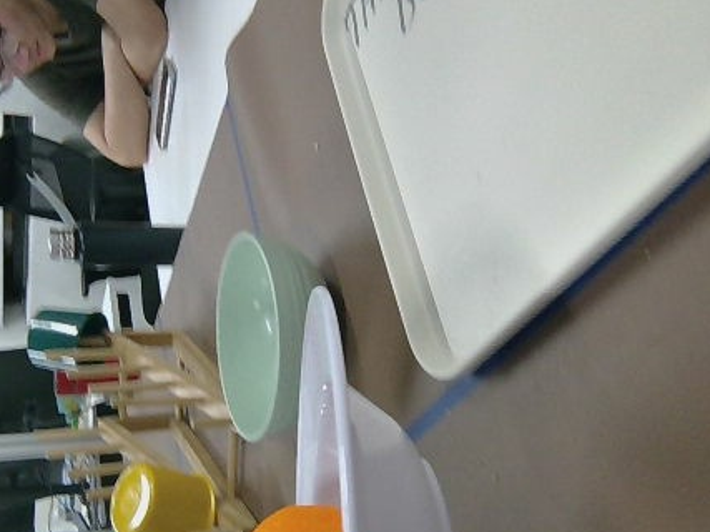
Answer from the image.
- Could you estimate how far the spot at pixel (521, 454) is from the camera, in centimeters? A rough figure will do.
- Somewhere near 34 cm.
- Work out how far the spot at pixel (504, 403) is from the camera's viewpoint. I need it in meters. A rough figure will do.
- Roughly 0.36 m.
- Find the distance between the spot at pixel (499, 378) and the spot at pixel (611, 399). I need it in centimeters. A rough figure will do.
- Roughly 7 cm in a straight line.
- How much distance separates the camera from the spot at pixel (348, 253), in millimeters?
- Approximately 520 mm.
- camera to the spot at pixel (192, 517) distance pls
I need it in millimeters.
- It's about 702 mm away.
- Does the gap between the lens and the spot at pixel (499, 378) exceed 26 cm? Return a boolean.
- true
